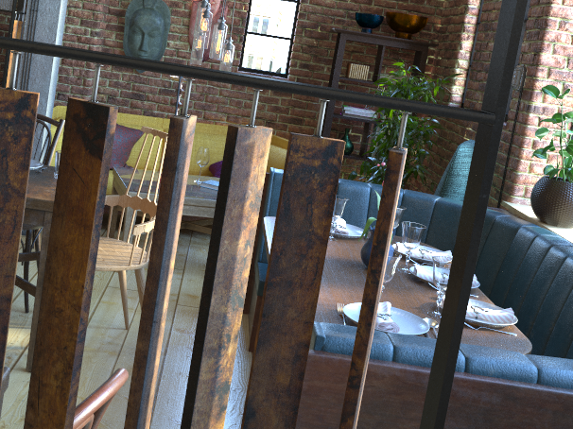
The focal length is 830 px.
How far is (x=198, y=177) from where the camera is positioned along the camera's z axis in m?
5.64

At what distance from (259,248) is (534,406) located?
8.00 ft

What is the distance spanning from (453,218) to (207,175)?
2.71 m

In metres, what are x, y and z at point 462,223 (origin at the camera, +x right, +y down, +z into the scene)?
(0.19, 0.01, 0.94)

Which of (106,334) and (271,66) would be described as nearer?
(106,334)

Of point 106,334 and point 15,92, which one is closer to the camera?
point 15,92

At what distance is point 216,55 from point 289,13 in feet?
6.17

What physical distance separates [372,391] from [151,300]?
3.84 ft

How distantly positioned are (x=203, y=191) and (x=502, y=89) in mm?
4357

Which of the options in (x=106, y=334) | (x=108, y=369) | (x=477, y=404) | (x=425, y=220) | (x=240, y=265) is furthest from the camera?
(x=425, y=220)

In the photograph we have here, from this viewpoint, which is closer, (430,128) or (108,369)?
(108,369)

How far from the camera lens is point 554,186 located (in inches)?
160

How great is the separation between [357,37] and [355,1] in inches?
17.7

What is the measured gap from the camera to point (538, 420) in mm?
2011

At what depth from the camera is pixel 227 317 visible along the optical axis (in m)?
0.93

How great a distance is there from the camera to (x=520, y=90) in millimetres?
4663

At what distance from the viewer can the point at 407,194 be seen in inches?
173

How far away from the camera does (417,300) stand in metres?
3.02

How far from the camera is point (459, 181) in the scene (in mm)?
4636

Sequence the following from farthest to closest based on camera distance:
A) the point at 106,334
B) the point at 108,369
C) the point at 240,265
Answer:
1. the point at 106,334
2. the point at 108,369
3. the point at 240,265

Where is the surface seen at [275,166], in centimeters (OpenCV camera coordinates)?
(-8, -36, 630)

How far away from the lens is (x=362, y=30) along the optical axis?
6.42 meters

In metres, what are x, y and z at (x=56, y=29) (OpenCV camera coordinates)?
(-1.45, -1.16, 5.09)
